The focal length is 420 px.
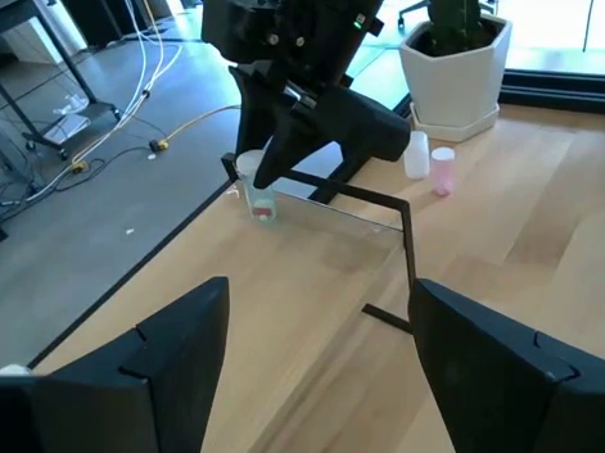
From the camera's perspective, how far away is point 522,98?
26.01 inches

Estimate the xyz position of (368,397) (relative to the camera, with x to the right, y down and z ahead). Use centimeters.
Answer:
(6.2, 16.3, 39.8)

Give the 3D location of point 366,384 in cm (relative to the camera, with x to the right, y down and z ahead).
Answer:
(6.2, 15.4, 40.7)

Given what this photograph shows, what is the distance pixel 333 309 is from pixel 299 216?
110 mm

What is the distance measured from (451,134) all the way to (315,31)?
16.68 inches

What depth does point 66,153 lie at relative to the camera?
296.1cm

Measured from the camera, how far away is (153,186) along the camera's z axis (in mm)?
2419

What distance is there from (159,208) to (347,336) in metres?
1.990

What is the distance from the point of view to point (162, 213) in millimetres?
2195

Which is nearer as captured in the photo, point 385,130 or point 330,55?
point 385,130

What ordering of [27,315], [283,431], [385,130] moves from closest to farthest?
[385,130], [283,431], [27,315]

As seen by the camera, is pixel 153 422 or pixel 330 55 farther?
pixel 330 55

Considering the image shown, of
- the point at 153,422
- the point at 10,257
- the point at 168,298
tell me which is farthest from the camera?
the point at 10,257

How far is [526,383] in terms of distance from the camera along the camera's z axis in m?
0.064

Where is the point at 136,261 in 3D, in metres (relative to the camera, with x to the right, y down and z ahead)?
(-0.800, 0.167, 1.959)

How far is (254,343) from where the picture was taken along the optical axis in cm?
29.5

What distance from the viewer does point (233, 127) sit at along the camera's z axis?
2697 millimetres

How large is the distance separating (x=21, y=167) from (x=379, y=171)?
3048 mm

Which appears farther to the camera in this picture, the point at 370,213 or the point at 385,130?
the point at 370,213

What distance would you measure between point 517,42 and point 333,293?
687 mm

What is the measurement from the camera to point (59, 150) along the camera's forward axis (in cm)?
294.7

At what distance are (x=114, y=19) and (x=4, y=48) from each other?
1331 mm

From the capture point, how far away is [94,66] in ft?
14.124
